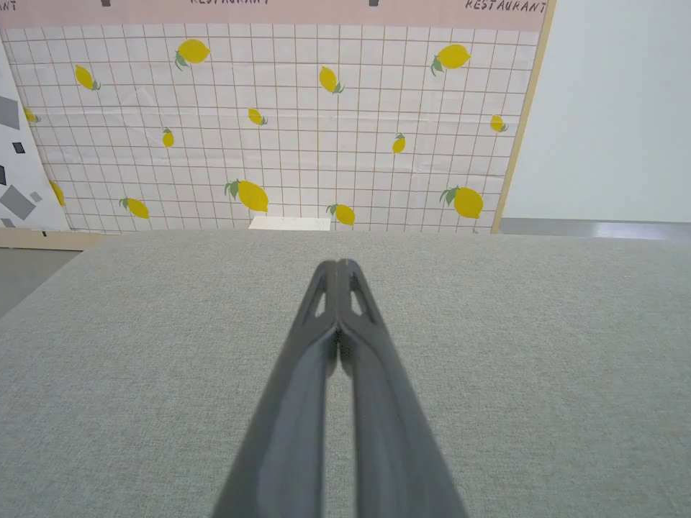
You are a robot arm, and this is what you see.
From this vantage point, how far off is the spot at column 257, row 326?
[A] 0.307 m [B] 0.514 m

A

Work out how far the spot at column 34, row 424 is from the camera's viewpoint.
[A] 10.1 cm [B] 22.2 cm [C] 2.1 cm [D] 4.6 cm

B

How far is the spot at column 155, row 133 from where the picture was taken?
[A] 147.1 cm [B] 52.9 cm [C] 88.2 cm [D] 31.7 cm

C

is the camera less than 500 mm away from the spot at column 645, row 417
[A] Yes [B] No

A

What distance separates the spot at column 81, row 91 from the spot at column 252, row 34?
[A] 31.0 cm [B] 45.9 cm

B

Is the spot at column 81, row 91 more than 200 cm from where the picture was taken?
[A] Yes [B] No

B

